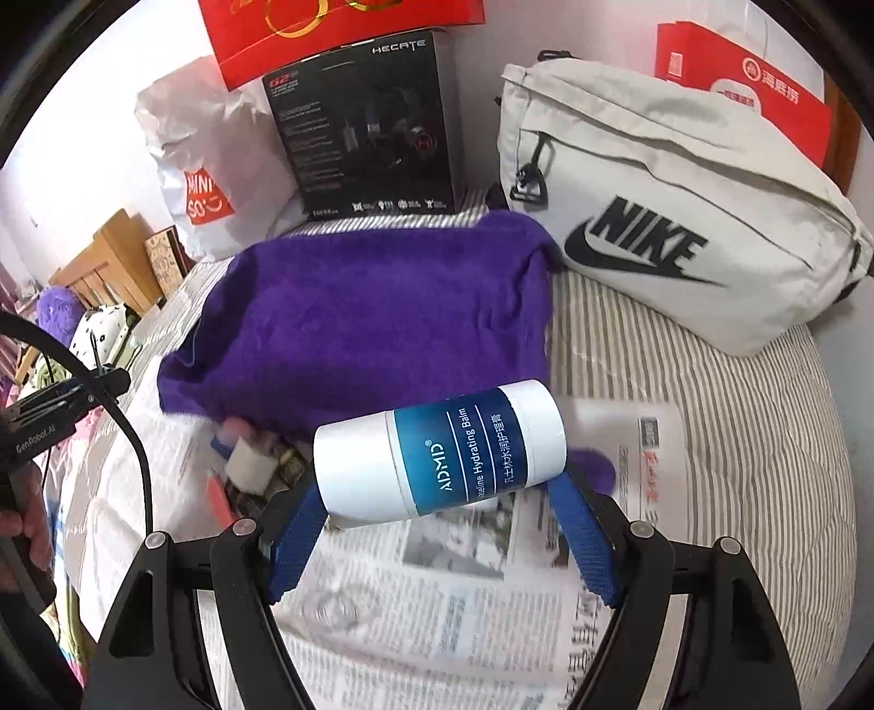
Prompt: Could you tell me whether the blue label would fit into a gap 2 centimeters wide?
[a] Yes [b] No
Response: [b]

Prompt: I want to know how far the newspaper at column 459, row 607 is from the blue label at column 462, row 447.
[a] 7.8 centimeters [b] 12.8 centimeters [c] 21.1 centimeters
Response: [b]

